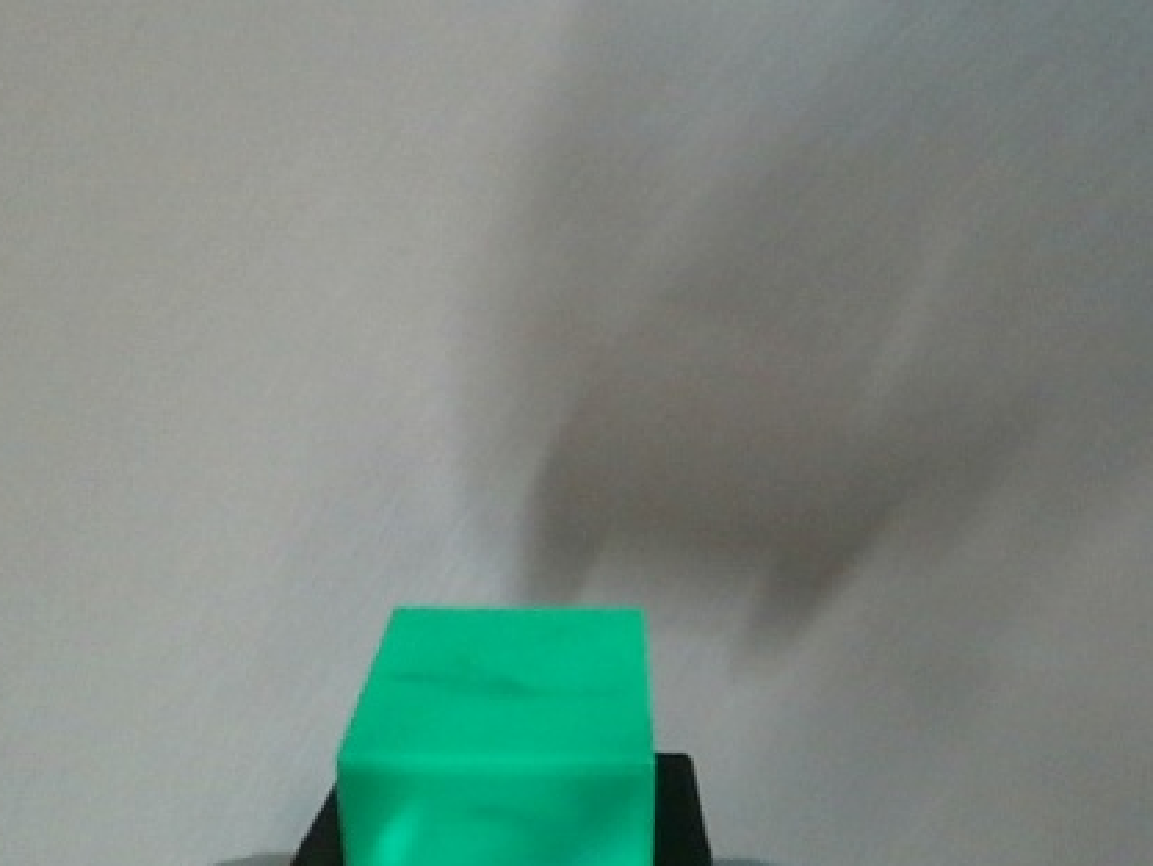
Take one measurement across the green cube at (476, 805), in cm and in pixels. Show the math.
Real size ≈ 3.4 cm
Opposite edges: (338, 805), (653, 805)
Size in the image = 653 - 338 = 315 px
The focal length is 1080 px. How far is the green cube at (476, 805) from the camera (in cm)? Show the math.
Distance from the camera = focal length × real size / size in the image = 1080 × 3.4 / 315 = 11.7 cm
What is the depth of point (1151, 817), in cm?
18.7
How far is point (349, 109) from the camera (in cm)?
18.3
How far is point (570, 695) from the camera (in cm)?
12.6
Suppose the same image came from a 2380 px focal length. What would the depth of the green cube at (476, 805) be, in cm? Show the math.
Distance from the camera = focal length × real size / size in the image = 2380 × 3.4 / 315 = 25.7 cm
